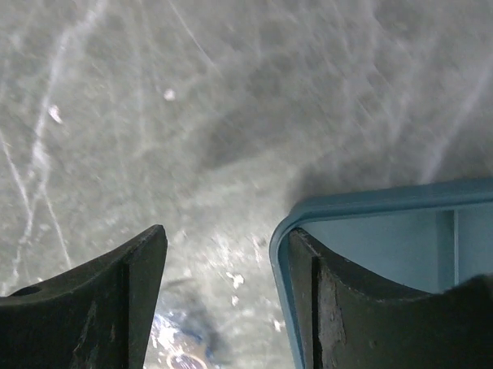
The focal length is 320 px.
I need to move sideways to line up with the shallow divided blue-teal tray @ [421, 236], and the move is 93 millimetres right.
